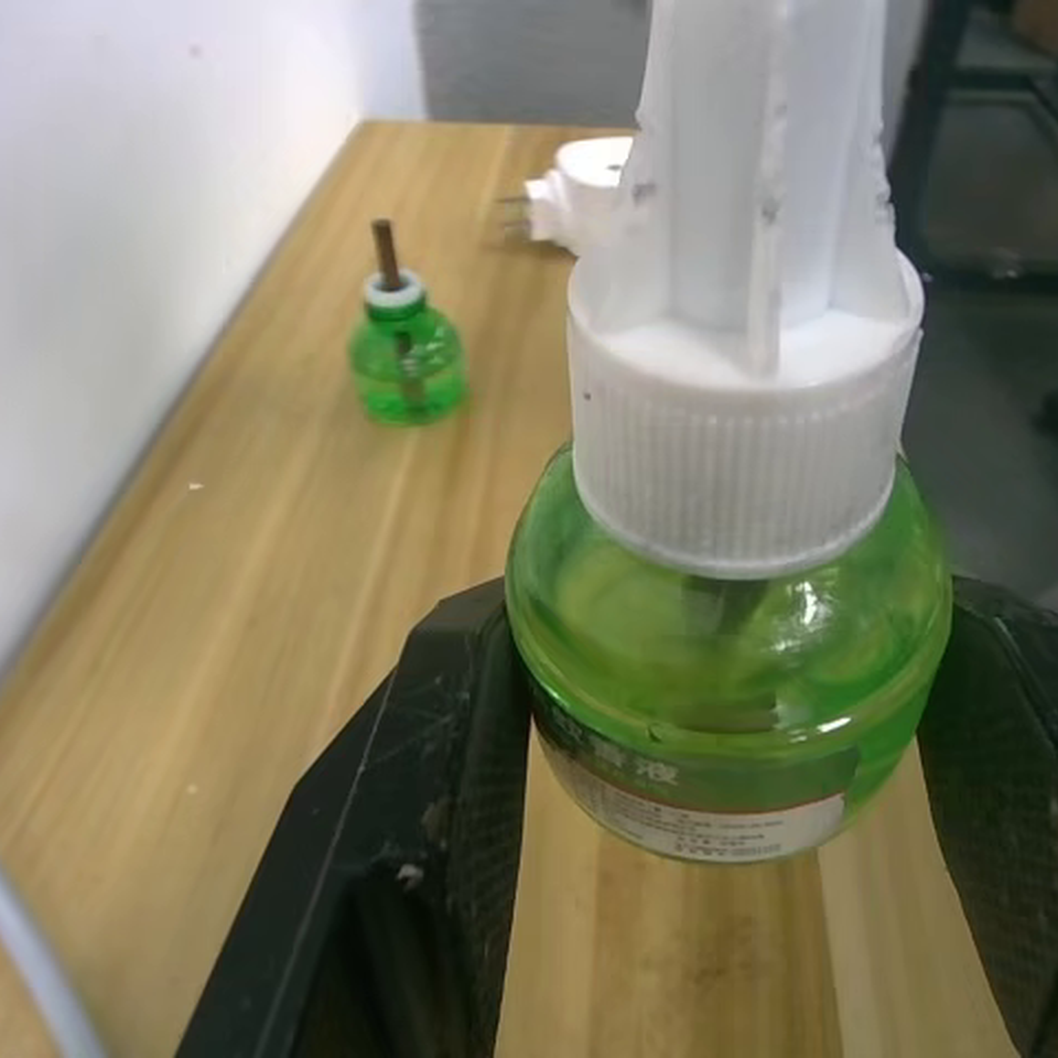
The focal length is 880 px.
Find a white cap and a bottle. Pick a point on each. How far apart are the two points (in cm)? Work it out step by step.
White cap: at (746, 303), depth ≈ 5.7 cm
Bottle: at (726, 583), depth ≈ 6.6 cm
Offset across the image ≈ 1.9 cm
Depth offset = 6.6 - 5.7 = 0.9 cm
Distance = √(offset across the image² + depth offset²) = √(1.9² + 0.9²) = 2.1 cm
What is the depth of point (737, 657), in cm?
6.7
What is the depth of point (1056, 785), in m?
0.062
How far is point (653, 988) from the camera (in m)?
0.204
